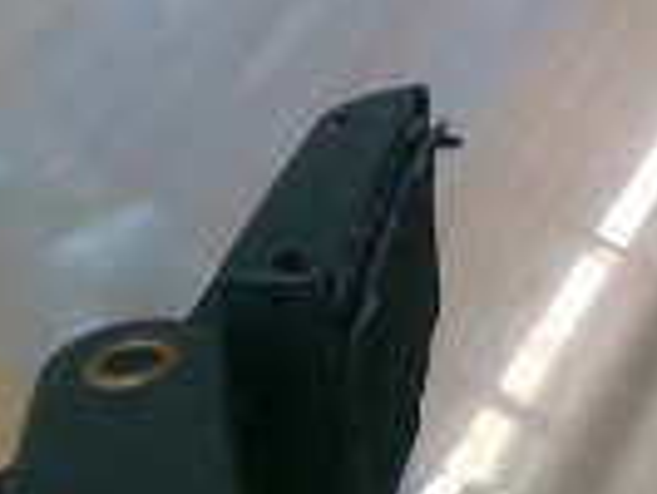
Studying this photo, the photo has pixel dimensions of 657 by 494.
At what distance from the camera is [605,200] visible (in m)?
0.25

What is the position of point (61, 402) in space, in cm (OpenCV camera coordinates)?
(-1.5, 0.9, 7.1)

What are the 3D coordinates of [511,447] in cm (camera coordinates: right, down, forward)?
(4.0, 4.3, 23.6)

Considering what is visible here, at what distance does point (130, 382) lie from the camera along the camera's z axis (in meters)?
0.07

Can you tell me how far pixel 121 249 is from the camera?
0.28m

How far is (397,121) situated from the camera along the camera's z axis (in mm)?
95

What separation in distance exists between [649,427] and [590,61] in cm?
9.3

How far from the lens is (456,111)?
10.56 inches

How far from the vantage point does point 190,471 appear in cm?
6.3

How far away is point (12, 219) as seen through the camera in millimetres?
286

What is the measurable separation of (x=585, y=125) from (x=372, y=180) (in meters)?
0.18

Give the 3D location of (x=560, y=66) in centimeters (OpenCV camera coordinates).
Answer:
(5.9, -4.6, 26.6)

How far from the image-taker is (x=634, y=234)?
0.807ft

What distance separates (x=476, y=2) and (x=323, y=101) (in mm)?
48

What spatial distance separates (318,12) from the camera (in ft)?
0.95

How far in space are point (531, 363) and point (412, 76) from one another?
0.08m

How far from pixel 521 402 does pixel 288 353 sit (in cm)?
17.1
